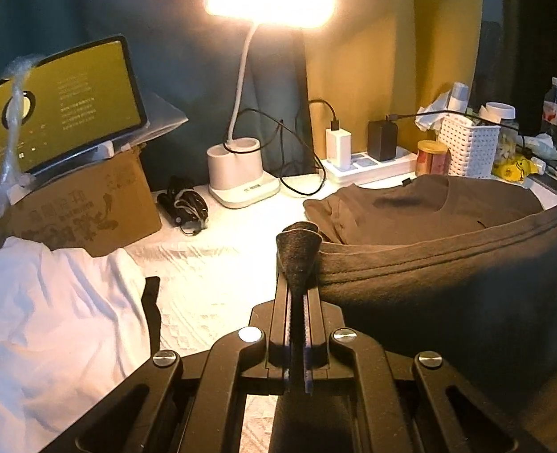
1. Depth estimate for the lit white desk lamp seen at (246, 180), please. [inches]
16.8 in.
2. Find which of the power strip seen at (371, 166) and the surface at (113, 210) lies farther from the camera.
The power strip seen at (371, 166).
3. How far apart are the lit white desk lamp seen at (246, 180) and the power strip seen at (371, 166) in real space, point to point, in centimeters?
20.1 cm.
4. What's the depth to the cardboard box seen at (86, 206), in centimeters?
27.1 cm.
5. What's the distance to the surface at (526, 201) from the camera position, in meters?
0.304 m.
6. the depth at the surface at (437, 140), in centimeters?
41.6 cm.
